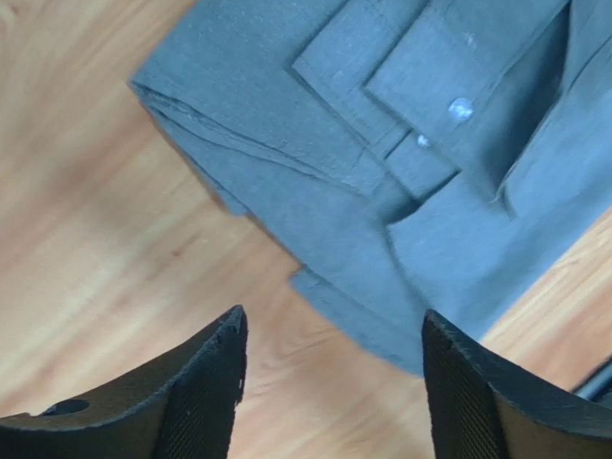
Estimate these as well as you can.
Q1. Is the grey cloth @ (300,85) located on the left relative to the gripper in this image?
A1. Yep

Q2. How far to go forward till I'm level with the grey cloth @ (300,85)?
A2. 0.136 metres

